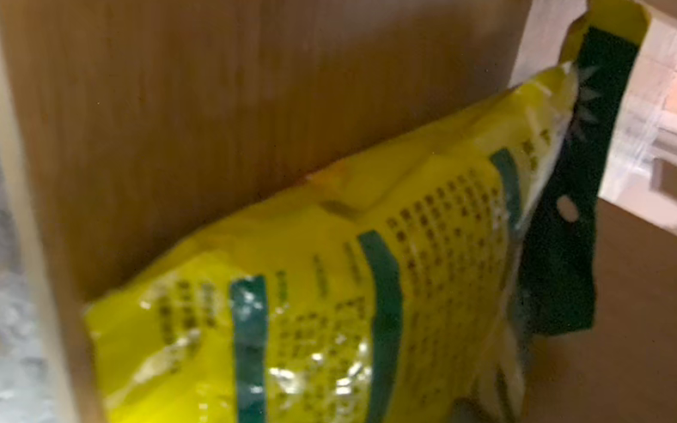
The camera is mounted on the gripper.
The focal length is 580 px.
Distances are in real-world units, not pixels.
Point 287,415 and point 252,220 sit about 3 cm from each other.
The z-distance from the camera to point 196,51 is 9 cm.
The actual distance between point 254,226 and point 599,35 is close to 11 cm.
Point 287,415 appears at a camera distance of 11 cm.
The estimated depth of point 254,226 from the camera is 10 cm.
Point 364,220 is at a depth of 11 cm.
